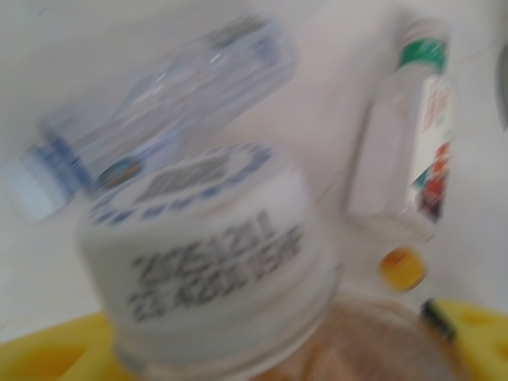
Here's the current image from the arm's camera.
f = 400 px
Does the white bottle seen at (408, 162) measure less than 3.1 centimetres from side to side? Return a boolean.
False
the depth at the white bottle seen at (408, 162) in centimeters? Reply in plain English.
Depth: 28.3 centimetres.
